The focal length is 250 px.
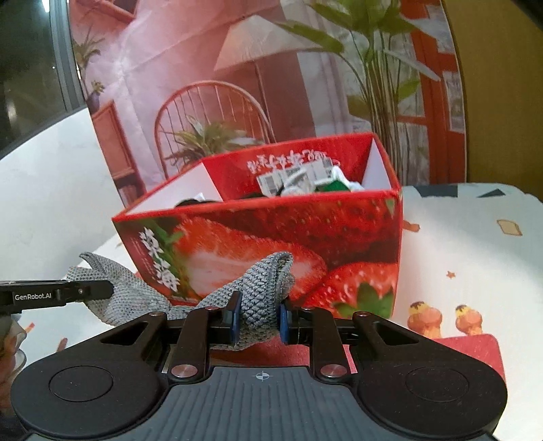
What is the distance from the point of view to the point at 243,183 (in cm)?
45.2

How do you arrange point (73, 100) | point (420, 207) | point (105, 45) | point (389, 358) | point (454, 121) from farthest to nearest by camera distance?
point (73, 100), point (105, 45), point (454, 121), point (420, 207), point (389, 358)

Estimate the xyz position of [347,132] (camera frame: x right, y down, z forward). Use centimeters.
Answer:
(21.2, -26.1, 57.1)

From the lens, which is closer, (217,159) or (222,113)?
(217,159)

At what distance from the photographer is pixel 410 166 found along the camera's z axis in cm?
54.3

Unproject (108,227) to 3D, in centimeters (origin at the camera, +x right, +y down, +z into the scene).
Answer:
(-78.9, -4.8, 113.7)

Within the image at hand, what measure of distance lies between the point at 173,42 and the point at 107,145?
1.731 ft

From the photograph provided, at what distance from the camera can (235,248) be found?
22.8 centimetres

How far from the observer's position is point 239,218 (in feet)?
0.68

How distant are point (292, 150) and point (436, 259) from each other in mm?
270

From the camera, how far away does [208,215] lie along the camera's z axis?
0.22 meters

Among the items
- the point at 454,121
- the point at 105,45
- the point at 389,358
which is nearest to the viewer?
the point at 389,358

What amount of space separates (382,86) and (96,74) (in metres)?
1.01

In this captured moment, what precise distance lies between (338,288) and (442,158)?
0.53 m

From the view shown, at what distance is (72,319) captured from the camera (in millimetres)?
330

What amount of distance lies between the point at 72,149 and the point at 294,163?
1.16 meters

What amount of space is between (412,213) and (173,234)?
0.36m

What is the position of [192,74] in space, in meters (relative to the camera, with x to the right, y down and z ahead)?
(-0.201, -0.469, 0.607)

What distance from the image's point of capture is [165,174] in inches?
33.44

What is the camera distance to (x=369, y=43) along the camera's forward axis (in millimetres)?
419

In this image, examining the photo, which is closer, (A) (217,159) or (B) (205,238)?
(B) (205,238)

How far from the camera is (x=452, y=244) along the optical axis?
0.890ft

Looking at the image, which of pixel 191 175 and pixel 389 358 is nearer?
pixel 389 358
